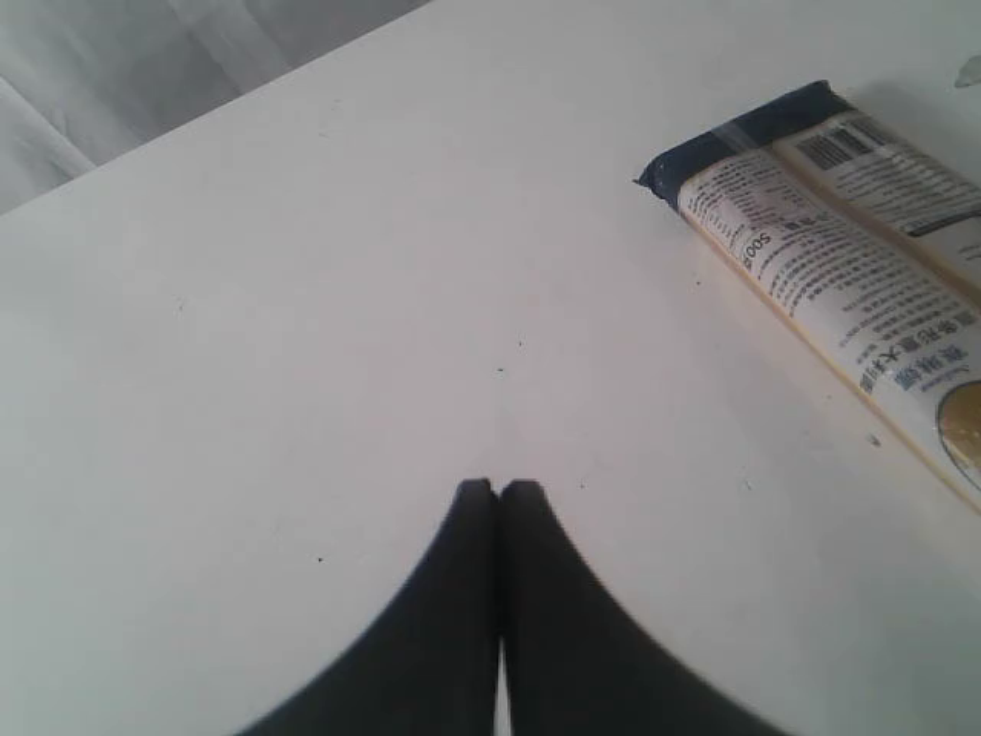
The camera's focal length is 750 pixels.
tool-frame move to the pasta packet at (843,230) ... 5 inches right, 1 inch up, 6 inches forward
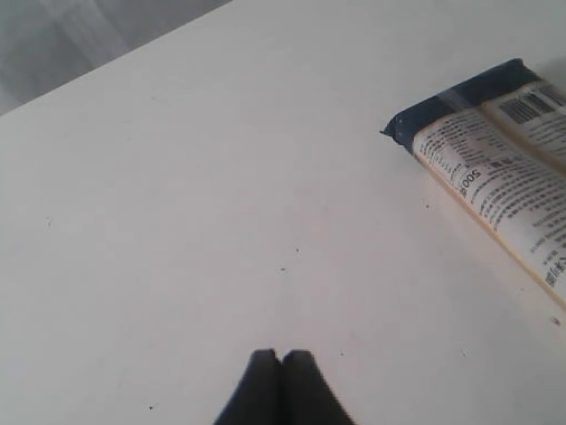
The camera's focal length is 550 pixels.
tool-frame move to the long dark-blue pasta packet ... 5 inches right, 0 inches up, 6 inches forward
